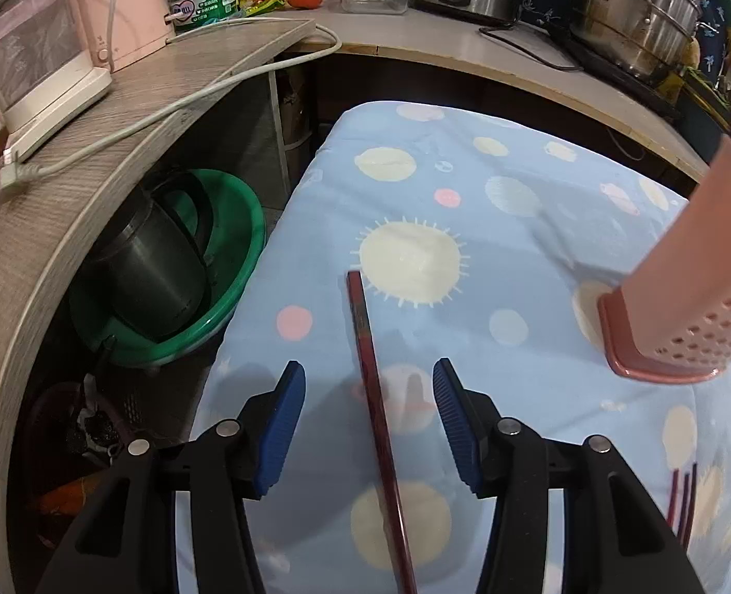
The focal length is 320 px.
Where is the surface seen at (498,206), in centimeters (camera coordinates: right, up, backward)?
(9.8, 6.6, -21.4)

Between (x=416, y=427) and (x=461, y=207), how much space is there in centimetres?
14.9

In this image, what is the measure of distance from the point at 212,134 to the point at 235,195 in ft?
0.365

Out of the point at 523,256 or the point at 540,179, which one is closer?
the point at 523,256

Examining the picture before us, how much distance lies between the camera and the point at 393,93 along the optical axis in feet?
1.300

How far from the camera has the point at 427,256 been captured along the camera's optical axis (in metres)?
0.188

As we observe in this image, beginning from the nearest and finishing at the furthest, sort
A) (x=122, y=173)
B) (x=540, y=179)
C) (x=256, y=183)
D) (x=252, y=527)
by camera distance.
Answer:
(x=252, y=527), (x=122, y=173), (x=540, y=179), (x=256, y=183)

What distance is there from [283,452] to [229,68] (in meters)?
0.268

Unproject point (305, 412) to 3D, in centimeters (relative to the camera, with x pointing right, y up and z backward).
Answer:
(-2.8, -5.4, -14.1)

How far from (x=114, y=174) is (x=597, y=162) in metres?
0.430

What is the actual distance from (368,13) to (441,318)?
55.9 cm

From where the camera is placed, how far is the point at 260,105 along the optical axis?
37.2cm

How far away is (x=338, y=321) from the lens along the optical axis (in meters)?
0.165

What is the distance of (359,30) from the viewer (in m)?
0.332

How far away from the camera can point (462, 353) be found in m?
0.158

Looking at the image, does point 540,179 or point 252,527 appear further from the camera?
point 540,179

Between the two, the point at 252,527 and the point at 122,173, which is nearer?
the point at 252,527

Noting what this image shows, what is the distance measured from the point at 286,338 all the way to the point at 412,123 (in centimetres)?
23.1

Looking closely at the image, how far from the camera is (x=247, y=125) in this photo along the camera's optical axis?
1.319 ft

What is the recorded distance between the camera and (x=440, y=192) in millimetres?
218

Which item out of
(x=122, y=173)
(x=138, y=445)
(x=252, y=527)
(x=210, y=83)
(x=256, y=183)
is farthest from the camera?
(x=256, y=183)

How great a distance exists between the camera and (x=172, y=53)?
236mm

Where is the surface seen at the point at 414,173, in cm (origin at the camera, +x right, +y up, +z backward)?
(3.7, 9.4, -22.8)
